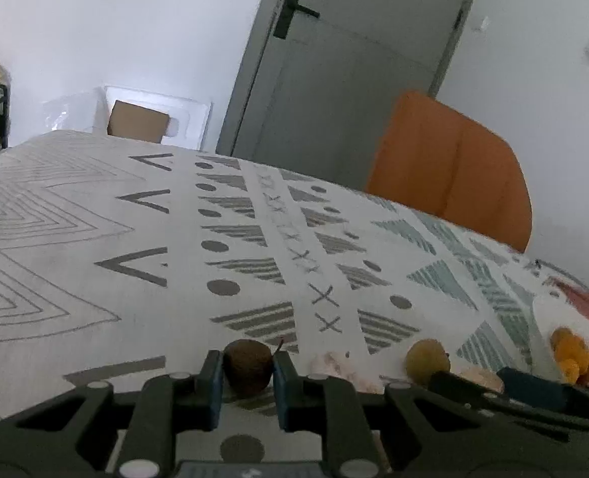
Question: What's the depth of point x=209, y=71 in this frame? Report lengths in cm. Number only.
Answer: 138.5

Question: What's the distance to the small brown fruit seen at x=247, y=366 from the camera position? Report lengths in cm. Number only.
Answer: 13.6

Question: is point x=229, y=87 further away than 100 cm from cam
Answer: yes

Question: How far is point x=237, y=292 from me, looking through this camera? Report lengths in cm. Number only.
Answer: 20.4

